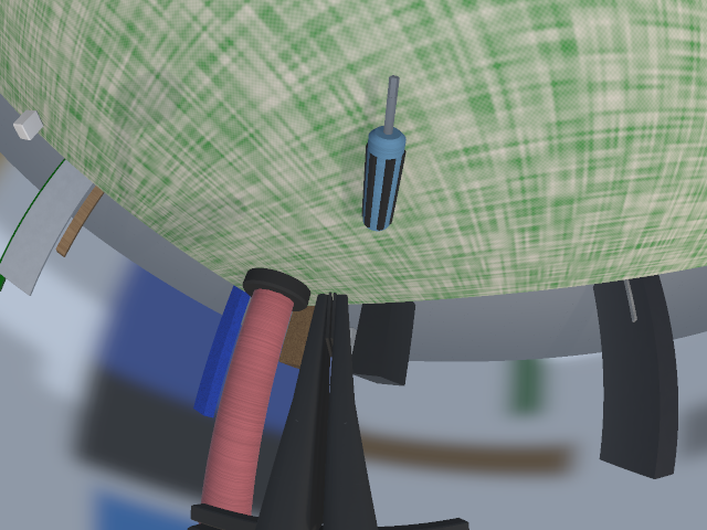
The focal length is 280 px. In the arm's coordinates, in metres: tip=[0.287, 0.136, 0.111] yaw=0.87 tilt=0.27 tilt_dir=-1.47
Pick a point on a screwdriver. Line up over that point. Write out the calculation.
Screwdriver: at (383, 167)
Going straight down, the gripper lands at: (366, 175)
Offset right in the picture ≈ 0.010 m
Offset up in the picture ≈ 0.013 m
Picture right, in the arm's axes = (cos(yaw), sin(yaw)) = (cos(0.87), sin(0.87)) = (0.645, 0.764)
Picture up, in the arm's axes = (-sin(yaw), cos(yaw)) = (-0.764, 0.645)
Move = offset right × picture right + offset up × picture up = 0.010 × (0.645, 0.764) + 0.013 × (-0.764, 0.645) = (-0.003, 0.016) m
Target = tip + move = (0.287, 0.136) + (-0.003, 0.016) = (0.284, 0.152) m
Length of the move = √((-0.003)² + 0.016²) = 0.016 m
Lined up before the move (within 0.02 m)? 0.016 < 0.02, so yes
